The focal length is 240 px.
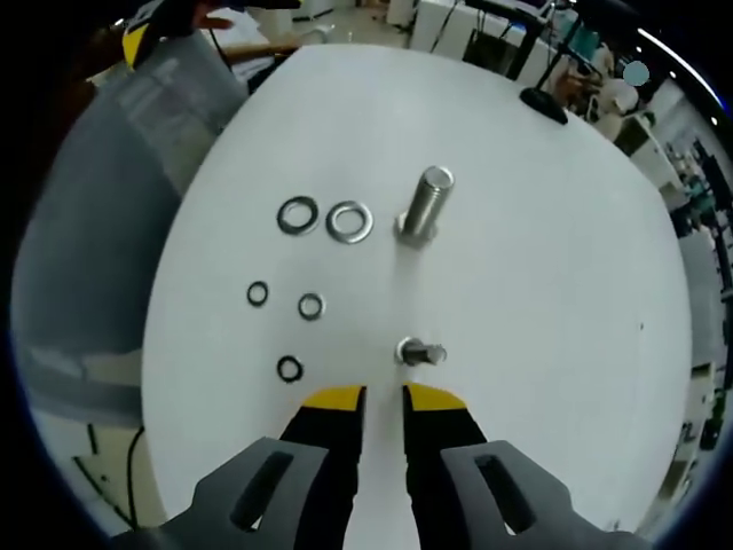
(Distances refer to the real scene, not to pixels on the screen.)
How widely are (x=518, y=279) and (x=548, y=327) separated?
2.03 inches

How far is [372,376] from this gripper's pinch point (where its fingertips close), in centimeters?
2.4

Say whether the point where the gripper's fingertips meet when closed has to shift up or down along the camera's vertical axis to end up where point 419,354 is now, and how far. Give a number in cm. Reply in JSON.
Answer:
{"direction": "up", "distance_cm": 2.4}

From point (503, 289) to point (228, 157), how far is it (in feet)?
0.931

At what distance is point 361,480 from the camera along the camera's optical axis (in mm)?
126

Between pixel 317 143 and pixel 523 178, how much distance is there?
0.218 metres

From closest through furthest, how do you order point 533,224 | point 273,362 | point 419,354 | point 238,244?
1. point 419,354
2. point 273,362
3. point 238,244
4. point 533,224

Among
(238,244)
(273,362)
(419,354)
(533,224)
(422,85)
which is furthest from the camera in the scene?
(422,85)

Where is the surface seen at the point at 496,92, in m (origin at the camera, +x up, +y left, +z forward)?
(0.313, -0.201, 0.275)

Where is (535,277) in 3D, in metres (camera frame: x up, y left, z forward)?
(0.002, -0.139, 0.179)

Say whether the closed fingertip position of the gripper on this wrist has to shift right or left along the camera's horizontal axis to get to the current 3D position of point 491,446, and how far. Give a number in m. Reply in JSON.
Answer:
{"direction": "right", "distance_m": 0.031}

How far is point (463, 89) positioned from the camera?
0.261 metres

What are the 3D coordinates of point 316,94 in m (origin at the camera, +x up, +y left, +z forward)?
(0.229, 0.072, 0.229)

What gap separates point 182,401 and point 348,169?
23.9 cm

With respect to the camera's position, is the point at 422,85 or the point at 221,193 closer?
the point at 221,193

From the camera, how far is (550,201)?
20.9cm

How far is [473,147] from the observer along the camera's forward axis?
21.8cm

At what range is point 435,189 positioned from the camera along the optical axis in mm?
120

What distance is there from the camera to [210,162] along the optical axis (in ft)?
0.623

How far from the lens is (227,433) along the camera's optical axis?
126mm

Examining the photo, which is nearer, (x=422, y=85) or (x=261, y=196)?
(x=261, y=196)

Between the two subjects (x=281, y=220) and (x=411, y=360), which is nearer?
(x=411, y=360)

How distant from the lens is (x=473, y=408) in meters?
0.146

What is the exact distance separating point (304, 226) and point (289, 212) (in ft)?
0.063

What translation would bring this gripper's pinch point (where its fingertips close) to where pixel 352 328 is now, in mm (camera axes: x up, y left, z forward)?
(31, 19, 32)

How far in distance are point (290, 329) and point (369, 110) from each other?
0.236 meters

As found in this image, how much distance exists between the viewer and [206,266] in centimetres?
16.0
